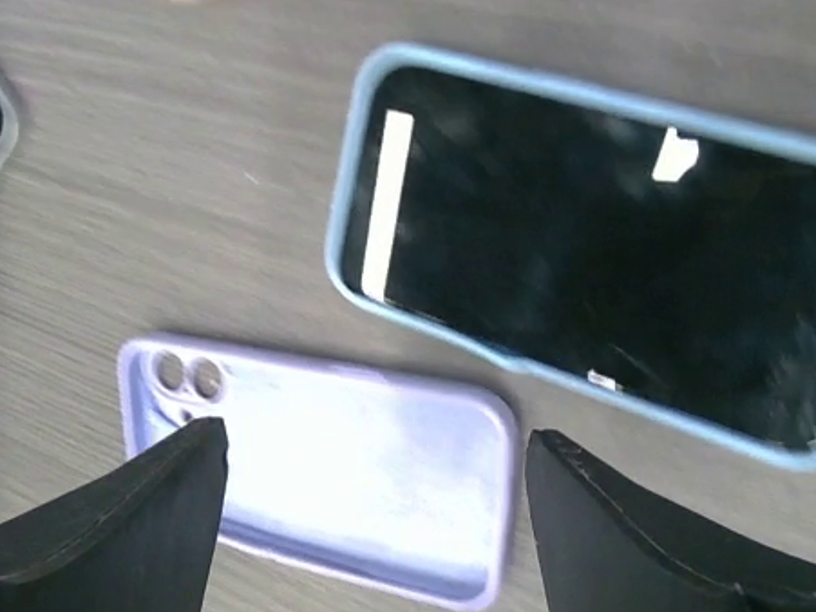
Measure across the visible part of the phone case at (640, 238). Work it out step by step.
Actual size ≈ 7.7 cm
Edges: (601, 398), (674, 103)
Size in pixels = √((674 − 601)² + (398 − 103)²) = 304 px
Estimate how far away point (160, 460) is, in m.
0.118
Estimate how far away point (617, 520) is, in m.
0.094
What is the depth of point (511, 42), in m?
0.190
